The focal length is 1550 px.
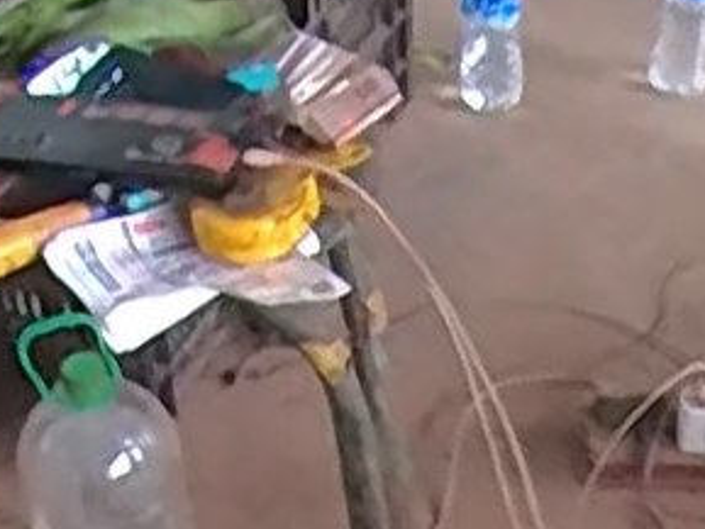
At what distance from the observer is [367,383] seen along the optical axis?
38.11 inches

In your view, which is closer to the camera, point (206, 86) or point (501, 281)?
point (206, 86)

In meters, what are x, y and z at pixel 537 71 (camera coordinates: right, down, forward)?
(0.211, -0.220, 1.790)

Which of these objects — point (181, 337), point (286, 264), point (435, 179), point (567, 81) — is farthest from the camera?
point (567, 81)

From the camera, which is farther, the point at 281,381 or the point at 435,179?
the point at 435,179

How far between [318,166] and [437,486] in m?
0.393

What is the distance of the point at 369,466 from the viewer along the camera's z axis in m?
0.984

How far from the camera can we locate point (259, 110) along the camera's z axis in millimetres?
989

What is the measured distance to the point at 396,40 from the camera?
158.5 centimetres

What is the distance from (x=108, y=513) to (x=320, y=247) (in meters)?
0.256

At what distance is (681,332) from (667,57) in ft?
1.547

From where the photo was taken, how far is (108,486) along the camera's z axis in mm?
1033

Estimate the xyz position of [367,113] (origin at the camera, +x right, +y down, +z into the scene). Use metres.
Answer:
(0.009, -0.098, 1.010)

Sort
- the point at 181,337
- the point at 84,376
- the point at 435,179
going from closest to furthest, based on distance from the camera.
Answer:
the point at 84,376 → the point at 181,337 → the point at 435,179

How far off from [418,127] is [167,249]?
2.468ft

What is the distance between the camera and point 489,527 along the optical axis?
3.907 ft

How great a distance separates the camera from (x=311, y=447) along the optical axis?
1371 mm

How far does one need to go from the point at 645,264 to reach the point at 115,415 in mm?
587

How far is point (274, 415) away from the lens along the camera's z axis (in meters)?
1.364

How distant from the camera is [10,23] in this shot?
4.694 ft

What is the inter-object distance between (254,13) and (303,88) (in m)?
0.524

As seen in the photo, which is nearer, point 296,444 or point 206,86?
point 206,86

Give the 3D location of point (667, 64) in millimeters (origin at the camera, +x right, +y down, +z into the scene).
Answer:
(346, -221, 1736)
